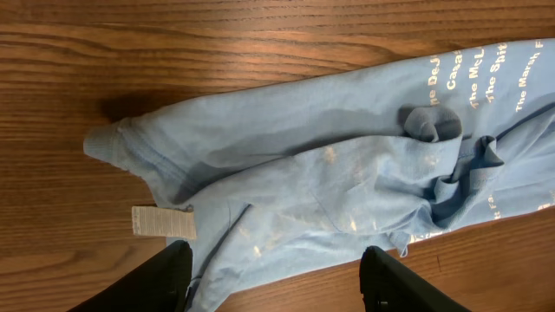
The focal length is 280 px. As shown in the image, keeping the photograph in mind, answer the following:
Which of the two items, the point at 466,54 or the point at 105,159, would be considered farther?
the point at 466,54

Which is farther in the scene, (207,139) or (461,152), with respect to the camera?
(461,152)

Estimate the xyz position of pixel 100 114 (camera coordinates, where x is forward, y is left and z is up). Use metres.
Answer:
(0.187, 0.119, 0.028)

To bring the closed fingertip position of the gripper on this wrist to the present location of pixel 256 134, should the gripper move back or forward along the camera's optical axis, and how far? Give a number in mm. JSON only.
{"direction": "forward", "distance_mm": 118}

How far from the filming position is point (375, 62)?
21.3cm

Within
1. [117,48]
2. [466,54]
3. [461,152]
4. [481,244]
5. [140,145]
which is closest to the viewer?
[117,48]

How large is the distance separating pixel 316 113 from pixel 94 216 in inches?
7.33

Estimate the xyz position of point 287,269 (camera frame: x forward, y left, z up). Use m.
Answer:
(0.267, -0.009, -0.106)

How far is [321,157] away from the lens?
227 millimetres

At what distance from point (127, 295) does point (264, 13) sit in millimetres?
179

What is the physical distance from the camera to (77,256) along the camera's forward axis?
219mm

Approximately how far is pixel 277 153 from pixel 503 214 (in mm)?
263

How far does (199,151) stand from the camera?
20.9 cm

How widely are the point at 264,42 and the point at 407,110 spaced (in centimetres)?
12.9

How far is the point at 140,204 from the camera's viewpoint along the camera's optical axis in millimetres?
215

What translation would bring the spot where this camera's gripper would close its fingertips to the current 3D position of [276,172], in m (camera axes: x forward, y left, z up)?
(0.132, 0.001, 0.022)

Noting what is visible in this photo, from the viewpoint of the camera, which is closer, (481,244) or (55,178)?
(55,178)

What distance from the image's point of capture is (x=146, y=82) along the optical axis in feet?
0.608

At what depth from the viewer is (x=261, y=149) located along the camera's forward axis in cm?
21.9

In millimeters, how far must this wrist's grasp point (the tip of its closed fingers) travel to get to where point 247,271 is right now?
180

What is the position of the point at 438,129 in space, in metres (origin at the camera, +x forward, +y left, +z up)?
(0.228, -0.130, 0.022)

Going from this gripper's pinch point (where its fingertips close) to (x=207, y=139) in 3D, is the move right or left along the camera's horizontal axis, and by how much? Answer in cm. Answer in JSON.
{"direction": "left", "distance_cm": 5.1}

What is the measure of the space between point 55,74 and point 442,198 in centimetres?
30.3

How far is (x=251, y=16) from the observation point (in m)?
0.184

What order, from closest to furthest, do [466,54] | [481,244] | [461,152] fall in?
[466,54]
[461,152]
[481,244]

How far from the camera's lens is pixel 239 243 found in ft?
0.795

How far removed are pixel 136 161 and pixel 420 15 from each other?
0.762 feet
